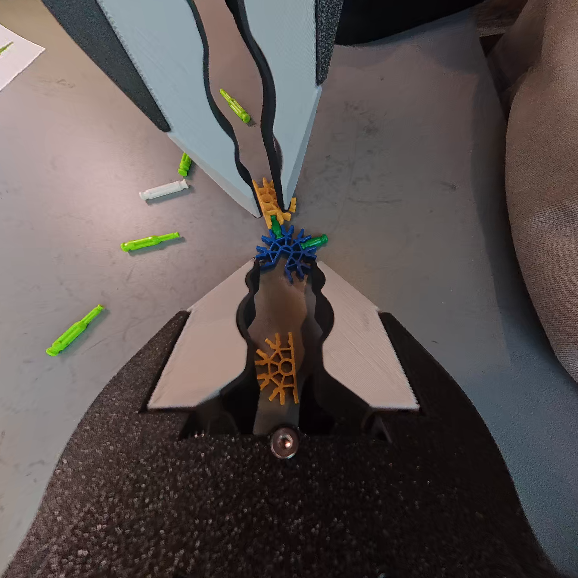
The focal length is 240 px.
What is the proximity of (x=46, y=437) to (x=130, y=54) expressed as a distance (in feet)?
0.61

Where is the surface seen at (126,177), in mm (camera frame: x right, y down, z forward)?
(-120, -82, 179)

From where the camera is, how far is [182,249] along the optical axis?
16.2 centimetres

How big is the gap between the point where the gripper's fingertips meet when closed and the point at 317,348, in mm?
53

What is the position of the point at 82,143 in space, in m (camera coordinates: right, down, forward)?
(-0.160, -0.113, 0.189)

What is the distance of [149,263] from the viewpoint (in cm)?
16.0

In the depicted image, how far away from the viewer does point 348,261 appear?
0.15 m

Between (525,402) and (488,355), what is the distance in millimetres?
28

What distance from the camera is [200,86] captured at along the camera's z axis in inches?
3.57

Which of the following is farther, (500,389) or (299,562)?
(500,389)

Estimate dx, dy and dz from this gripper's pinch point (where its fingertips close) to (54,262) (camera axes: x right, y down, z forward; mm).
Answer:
(-158, -4, 10)

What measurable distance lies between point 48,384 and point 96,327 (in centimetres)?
4.0

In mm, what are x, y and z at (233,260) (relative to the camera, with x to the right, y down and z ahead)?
(-37, -19, 159)

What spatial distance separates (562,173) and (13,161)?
1.147 ft

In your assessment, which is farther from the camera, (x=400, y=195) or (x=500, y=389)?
(x=400, y=195)

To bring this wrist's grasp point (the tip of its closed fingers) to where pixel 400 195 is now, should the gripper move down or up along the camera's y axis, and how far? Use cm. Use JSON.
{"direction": "up", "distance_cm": 4.9}

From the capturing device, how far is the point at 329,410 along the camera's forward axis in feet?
0.25

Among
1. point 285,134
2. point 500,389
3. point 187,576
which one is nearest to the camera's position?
point 187,576

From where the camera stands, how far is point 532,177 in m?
0.12

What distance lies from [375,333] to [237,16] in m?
0.12

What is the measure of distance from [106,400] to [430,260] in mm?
170

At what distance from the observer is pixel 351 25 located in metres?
0.20

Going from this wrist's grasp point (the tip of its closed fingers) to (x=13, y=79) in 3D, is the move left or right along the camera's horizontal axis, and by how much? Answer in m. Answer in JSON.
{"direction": "left", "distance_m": 0.238}

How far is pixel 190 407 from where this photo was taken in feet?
0.20

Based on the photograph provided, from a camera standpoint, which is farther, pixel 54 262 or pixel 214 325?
pixel 54 262

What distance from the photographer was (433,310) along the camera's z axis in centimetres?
14.5

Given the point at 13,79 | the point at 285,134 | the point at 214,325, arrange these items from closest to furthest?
the point at 214,325 → the point at 285,134 → the point at 13,79
